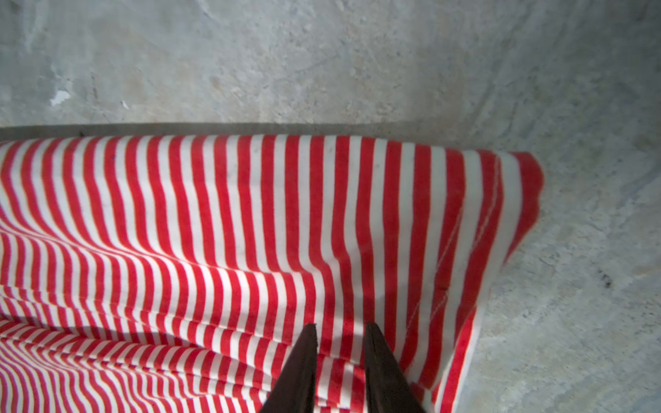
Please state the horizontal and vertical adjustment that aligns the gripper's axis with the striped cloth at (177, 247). left: 7.0 cm; up: 2.6 cm
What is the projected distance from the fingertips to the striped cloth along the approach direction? approximately 2.2 cm
